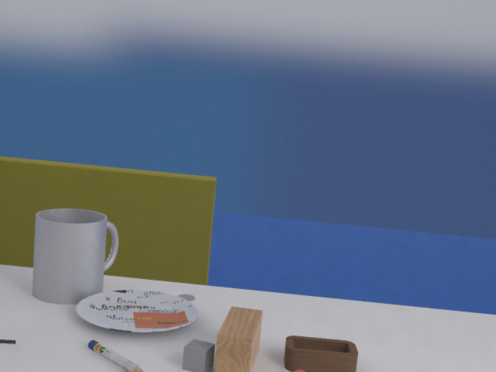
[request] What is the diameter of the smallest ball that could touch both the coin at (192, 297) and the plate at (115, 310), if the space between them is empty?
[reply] Around 2.0 cm
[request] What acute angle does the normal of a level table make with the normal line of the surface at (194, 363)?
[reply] Around 90 degrees
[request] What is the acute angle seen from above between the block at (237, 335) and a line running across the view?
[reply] Around 82 degrees
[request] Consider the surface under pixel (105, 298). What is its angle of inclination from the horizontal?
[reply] Around 21 degrees
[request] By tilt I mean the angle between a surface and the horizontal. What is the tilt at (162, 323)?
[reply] Around 0 degrees
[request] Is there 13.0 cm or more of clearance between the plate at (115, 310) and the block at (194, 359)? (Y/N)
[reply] N
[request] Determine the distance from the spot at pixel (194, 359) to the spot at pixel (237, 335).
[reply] Around 5.2 cm
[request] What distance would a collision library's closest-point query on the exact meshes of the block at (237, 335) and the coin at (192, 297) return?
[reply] Around 14.6 cm
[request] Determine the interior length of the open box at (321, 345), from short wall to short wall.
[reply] Around 6.2 cm
